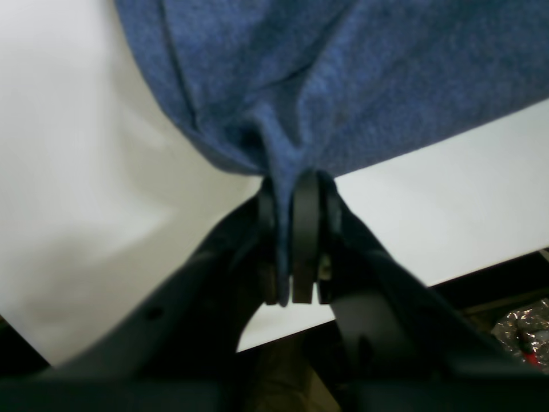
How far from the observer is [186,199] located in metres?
0.215

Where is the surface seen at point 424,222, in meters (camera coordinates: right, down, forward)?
(0.084, 0.009, 0.167)

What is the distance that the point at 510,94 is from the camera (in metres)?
0.124

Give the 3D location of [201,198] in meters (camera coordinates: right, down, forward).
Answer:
(-0.048, -0.005, 0.210)

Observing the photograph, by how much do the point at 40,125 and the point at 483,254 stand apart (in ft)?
0.981

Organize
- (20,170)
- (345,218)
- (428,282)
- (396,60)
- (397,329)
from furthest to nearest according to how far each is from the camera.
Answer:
(20,170) → (428,282) → (396,60) → (345,218) → (397,329)

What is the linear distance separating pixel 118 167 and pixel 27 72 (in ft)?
0.272

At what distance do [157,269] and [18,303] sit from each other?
7.90 inches

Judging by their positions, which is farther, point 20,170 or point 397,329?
point 20,170

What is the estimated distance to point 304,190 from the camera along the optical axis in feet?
0.304

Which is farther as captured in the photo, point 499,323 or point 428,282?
point 499,323

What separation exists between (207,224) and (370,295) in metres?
0.161

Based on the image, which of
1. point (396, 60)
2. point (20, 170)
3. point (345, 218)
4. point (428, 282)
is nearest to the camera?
point (345, 218)

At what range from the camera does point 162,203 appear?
0.729 feet

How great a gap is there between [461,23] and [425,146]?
0.175 feet

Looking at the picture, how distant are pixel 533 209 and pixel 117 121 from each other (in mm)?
245

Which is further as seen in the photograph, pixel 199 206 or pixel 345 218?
pixel 199 206

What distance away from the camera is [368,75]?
0.429 ft

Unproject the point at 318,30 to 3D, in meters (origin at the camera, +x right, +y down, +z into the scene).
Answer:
(0.020, -0.080, 0.141)

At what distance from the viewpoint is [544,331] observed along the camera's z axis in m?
0.442

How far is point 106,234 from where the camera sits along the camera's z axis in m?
0.253

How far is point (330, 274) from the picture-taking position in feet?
0.307

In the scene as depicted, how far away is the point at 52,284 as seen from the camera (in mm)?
303
